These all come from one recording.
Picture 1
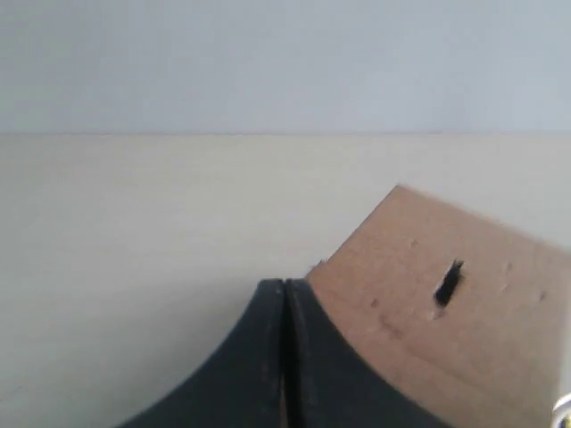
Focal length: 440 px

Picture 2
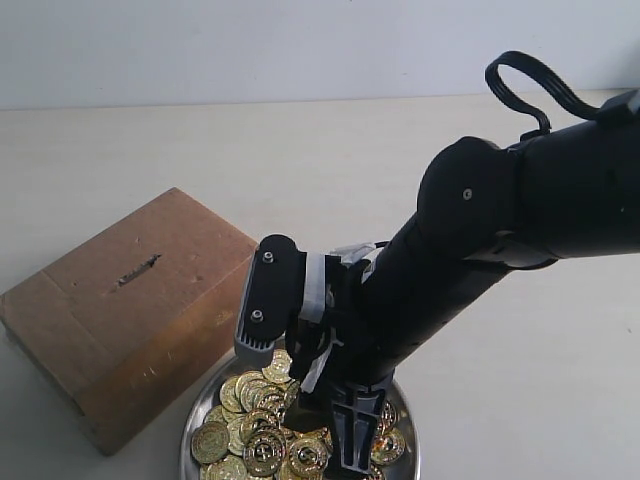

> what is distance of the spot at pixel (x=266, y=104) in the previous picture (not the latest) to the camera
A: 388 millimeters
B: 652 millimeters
B
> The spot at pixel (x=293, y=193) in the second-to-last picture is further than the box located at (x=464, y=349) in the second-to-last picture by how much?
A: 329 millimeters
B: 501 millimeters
A
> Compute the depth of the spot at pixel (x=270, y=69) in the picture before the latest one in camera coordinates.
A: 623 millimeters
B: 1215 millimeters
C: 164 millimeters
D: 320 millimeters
A
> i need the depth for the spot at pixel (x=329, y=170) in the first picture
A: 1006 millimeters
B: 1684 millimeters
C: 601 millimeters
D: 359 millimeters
C
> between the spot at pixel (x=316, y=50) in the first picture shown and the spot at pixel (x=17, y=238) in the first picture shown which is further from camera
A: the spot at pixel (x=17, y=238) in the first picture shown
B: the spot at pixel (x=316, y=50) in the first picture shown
B
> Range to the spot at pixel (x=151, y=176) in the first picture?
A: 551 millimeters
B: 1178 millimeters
A
